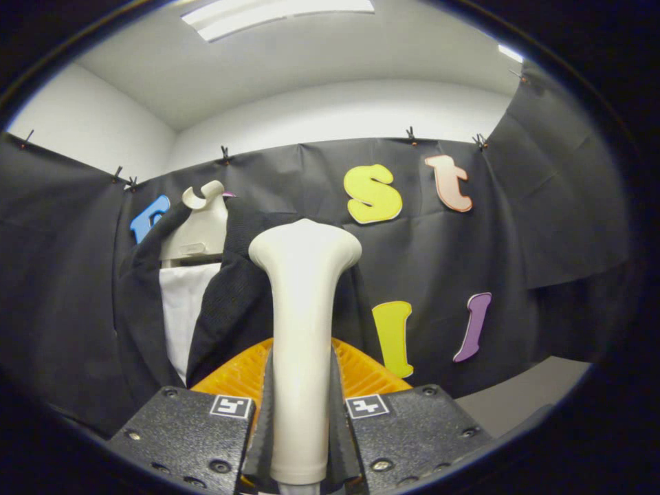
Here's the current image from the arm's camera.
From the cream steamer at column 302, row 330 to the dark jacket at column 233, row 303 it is 12.6 centimetres.
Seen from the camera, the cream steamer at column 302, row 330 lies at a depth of 11.1 centimetres.
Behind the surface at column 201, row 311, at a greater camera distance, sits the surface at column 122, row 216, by 47.8 centimetres.
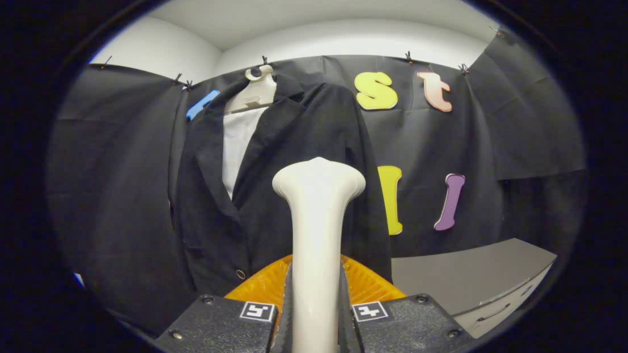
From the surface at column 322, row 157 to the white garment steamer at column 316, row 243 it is 17.9 centimetres.
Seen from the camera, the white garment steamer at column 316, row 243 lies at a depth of 11.7 centimetres.
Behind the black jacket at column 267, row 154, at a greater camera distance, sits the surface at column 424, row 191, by 38.0 centimetres.
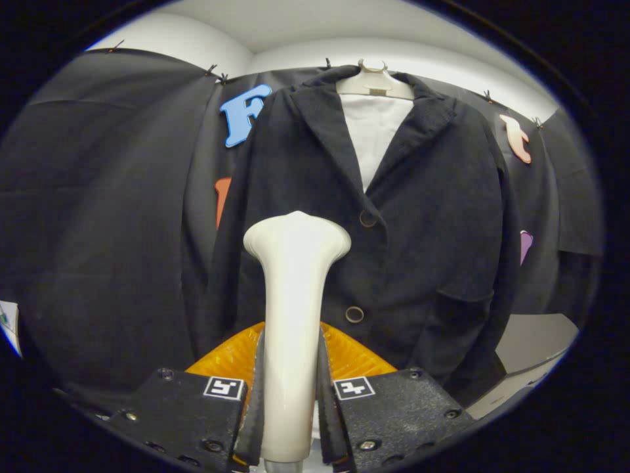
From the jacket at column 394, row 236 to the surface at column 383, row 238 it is 1.3 centimetres.
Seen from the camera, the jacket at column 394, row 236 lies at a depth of 22.0 centimetres.
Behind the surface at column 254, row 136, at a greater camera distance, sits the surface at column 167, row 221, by 35.3 centimetres.
